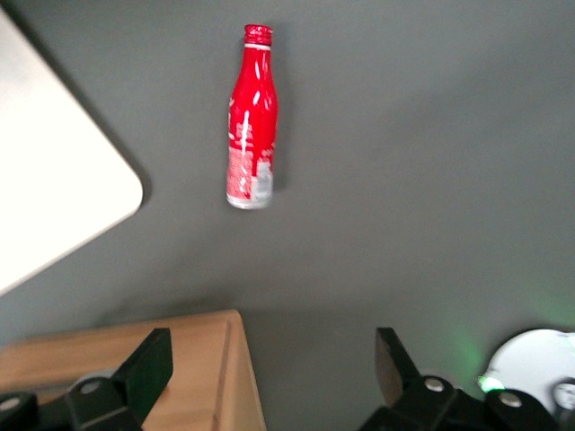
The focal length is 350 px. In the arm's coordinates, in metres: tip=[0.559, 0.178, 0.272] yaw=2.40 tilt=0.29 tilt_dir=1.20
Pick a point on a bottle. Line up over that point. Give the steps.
Bottle: pixel (252, 118)
Spot straight below the gripper: (258, 180)
Gap right in the image: about -0.003 m
Gap up in the image: about 0.065 m
Image right, in the arm's axes = (cos(yaw), sin(yaw)) = (cos(2.40), sin(2.40)) = (-0.737, 0.675)
Image up, in the arm's axes = (-sin(yaw), cos(yaw)) = (-0.675, -0.737)
Move = gap right * image right + gap up * image up = -0.003 * (-0.737, 0.675) + 0.065 * (-0.675, -0.737) = (-0.042, -0.050) m
Goal = tip + move = (0.559, 0.178) + (-0.042, -0.050) = (0.517, 0.128) m
Distance to move = sqrt((-0.042)^2 + (-0.050)^2) = 0.065 m
Lined up before the move (within 0.02 m)? 0.065 >= 0.02, so no
